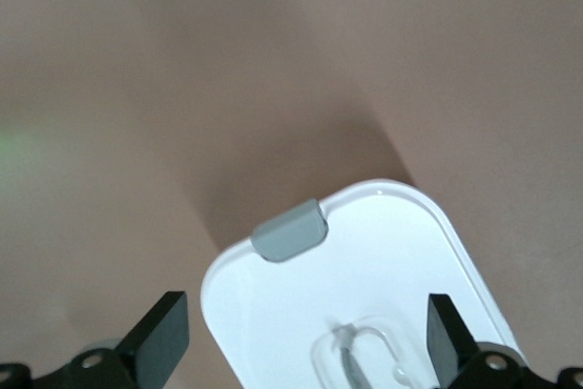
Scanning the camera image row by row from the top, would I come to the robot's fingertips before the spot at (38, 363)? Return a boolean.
True

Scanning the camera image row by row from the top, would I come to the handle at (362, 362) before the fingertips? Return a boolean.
False

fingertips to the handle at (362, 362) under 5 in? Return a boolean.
False

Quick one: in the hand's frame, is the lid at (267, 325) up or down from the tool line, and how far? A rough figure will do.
10 cm down

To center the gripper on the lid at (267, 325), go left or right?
Left

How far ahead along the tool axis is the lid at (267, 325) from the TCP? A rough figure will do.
~18 cm

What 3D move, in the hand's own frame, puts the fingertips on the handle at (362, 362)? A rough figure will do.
4 cm right, then 13 cm down, then 18 cm forward

